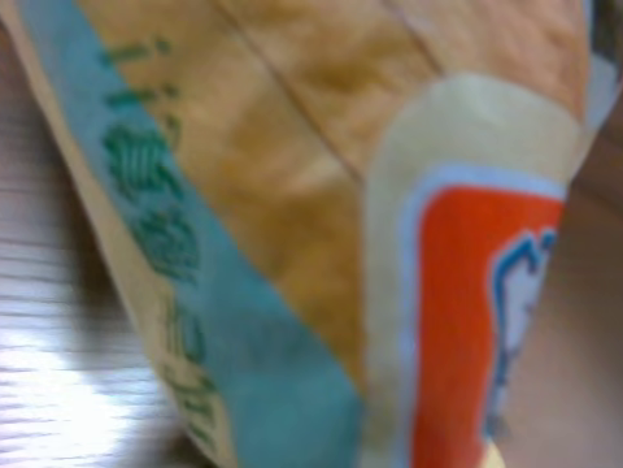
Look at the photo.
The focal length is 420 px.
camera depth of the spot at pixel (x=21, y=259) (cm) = 9
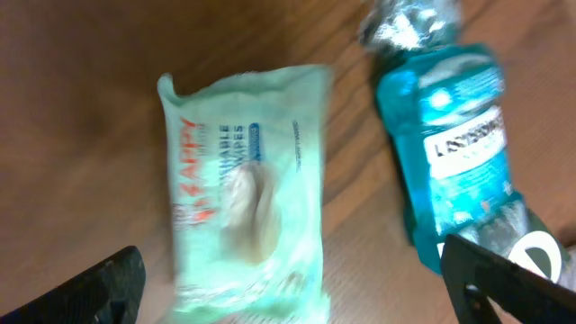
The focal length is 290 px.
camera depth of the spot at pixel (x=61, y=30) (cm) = 13
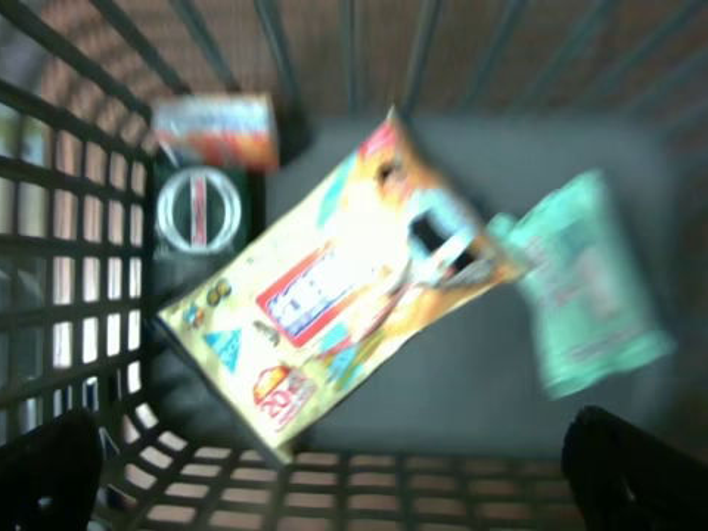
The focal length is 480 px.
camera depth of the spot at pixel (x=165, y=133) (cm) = 29
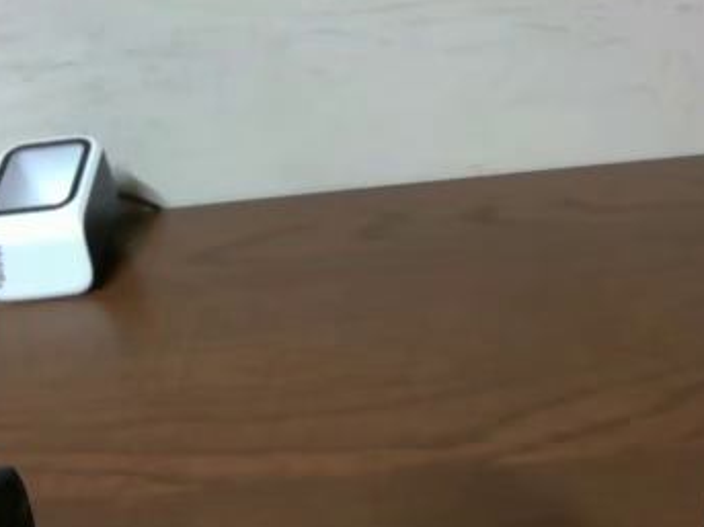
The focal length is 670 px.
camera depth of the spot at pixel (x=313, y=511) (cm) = 29
